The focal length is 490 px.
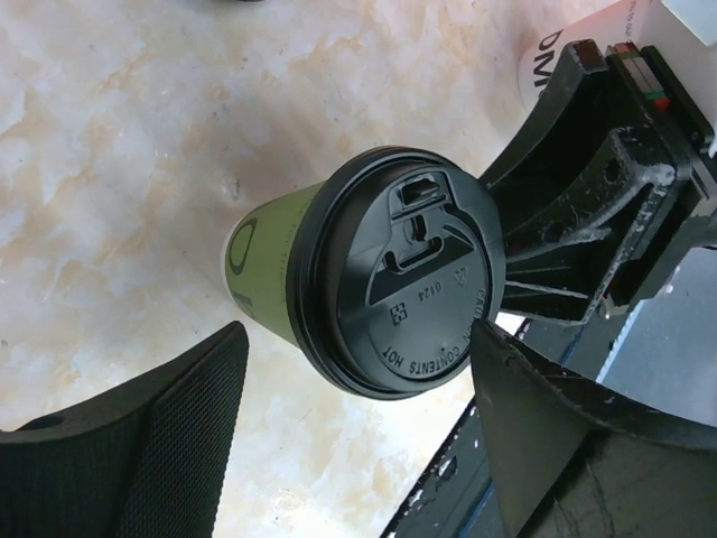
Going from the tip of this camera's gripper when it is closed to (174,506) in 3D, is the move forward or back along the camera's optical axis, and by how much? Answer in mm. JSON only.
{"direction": "back", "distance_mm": 59}

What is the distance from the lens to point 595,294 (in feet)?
0.660

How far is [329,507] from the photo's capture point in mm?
294

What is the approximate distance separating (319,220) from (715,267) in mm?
680

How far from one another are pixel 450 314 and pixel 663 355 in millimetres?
495

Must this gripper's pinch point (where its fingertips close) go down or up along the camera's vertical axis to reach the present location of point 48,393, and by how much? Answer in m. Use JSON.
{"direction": "down", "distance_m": 0.034}

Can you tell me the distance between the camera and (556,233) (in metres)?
0.180

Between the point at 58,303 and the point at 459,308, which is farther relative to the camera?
the point at 58,303

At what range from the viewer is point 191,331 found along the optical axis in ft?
0.784

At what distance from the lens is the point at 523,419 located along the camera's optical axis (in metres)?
0.101

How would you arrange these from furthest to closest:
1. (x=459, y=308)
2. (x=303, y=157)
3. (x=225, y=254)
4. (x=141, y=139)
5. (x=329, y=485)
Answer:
(x=329, y=485) > (x=303, y=157) > (x=225, y=254) > (x=141, y=139) > (x=459, y=308)

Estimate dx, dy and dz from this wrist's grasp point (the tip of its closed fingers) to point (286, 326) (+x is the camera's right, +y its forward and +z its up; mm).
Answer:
(-25, 19, -1)

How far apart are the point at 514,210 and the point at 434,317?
77 mm

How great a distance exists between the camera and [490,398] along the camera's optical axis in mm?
126

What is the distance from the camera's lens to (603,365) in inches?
18.43

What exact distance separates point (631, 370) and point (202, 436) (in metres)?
0.515

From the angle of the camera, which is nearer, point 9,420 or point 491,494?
point 9,420

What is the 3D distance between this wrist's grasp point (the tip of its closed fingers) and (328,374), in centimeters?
1.8

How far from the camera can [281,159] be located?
26.3cm

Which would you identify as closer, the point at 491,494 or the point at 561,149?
the point at 561,149

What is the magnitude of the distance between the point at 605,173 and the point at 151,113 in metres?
0.193

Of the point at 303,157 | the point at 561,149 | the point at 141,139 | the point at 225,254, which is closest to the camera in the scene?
the point at 561,149

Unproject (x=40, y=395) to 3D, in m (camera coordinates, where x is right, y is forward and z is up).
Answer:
(-0.134, 0.203, -0.053)

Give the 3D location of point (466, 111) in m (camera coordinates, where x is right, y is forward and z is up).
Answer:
(0.078, 0.347, 0.113)

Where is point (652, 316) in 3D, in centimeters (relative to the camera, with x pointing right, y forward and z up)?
(32.3, 52.8, -5.2)

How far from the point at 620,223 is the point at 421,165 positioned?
75 mm

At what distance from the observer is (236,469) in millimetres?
257
